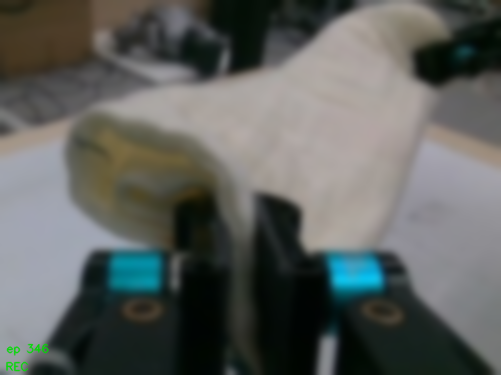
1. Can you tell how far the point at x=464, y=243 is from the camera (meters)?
0.40 metres
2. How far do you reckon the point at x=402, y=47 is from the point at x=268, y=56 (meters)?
2.70 metres
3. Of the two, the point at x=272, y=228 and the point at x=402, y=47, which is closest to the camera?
the point at x=272, y=228
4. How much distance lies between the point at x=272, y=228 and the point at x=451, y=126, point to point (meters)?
2.46 metres
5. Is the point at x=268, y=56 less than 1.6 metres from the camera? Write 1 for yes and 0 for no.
0
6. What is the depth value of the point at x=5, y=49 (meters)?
2.12 metres
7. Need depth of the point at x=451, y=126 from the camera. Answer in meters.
2.36 metres
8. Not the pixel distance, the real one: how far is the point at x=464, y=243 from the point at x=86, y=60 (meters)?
2.46 metres
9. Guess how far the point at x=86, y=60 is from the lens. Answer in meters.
2.51 metres
